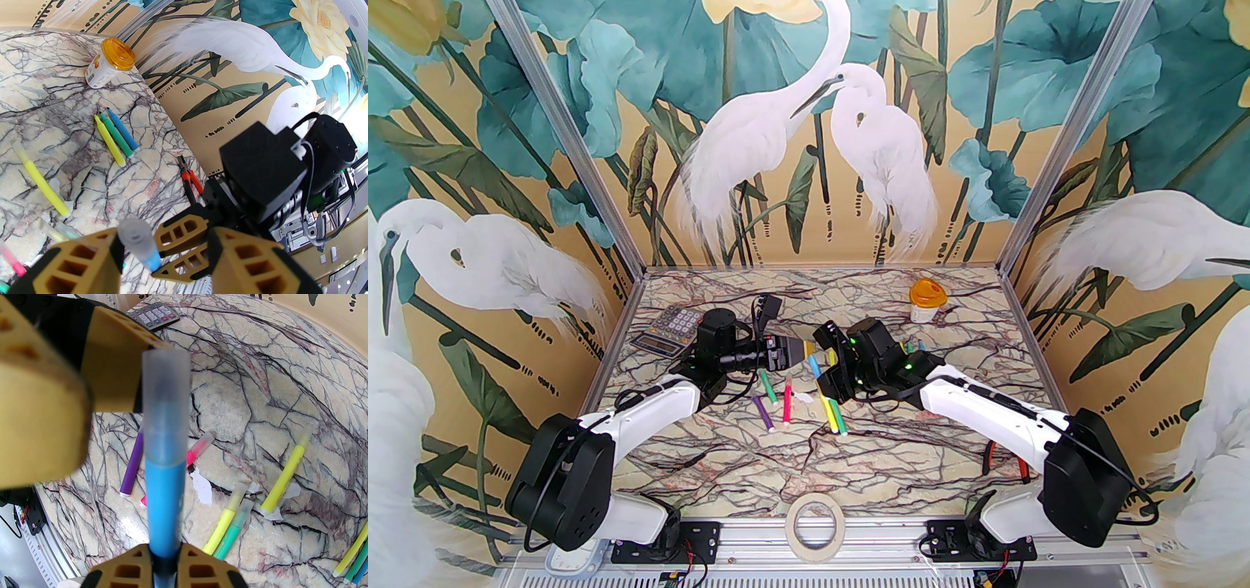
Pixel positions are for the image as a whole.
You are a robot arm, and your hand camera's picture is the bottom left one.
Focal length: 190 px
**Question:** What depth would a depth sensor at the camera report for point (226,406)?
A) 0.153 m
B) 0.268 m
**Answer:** B) 0.268 m

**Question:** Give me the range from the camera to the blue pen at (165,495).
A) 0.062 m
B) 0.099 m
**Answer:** A) 0.062 m

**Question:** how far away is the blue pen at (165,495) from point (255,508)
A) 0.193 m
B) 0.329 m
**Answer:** A) 0.193 m

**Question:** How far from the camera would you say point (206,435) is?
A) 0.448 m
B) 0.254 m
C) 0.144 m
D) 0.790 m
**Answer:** B) 0.254 m

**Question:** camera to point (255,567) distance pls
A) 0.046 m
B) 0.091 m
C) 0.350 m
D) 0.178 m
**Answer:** D) 0.178 m

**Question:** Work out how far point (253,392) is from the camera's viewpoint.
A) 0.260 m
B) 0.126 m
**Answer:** A) 0.260 m

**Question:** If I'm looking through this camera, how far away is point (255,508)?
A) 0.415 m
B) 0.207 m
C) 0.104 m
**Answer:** B) 0.207 m

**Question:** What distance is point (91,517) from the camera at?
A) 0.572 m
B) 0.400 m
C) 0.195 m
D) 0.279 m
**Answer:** D) 0.279 m

